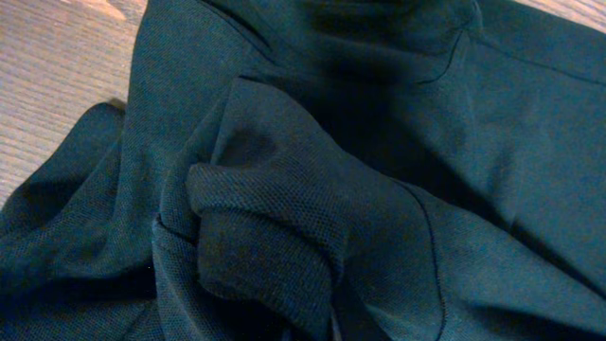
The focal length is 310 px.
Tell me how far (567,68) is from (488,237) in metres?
0.12

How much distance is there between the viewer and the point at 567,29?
0.20 meters

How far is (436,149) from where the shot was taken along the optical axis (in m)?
0.18

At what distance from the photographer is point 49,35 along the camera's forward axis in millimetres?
160

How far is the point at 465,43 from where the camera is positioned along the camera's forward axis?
0.606ft

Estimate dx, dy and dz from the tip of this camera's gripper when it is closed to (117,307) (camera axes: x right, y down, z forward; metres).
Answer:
(-0.075, 0.022, 0.028)

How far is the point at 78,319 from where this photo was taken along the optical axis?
119 mm

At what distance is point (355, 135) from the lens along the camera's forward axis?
0.18 m

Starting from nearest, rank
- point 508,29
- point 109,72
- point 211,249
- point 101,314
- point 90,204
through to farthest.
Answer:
point 211,249, point 101,314, point 90,204, point 109,72, point 508,29

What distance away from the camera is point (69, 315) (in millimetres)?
119

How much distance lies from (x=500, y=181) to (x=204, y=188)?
0.18 meters

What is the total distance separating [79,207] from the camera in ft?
0.47

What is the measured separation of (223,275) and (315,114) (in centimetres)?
11.6

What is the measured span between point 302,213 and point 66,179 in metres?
0.14

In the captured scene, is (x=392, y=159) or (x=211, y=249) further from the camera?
(x=392, y=159)

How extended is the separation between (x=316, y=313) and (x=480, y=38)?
194 mm

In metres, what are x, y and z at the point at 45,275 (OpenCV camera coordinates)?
(-0.115, 0.046, 0.135)

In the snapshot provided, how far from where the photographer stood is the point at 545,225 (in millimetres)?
196

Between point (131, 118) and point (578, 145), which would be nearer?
point (131, 118)

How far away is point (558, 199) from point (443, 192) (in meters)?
0.08

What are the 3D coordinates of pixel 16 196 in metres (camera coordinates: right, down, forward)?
(-0.141, 0.013, 0.149)

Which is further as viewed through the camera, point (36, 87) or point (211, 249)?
point (36, 87)

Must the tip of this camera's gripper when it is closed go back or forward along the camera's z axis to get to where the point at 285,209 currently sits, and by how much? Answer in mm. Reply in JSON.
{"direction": "back", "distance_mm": 20}

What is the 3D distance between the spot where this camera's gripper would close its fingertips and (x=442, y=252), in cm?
9.8

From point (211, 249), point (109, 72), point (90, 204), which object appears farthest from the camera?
point (109, 72)

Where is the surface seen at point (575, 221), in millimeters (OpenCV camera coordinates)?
(176, 33, 198)

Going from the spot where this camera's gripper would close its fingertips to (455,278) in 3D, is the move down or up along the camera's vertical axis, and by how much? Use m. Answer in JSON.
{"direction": "down", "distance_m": 0.023}
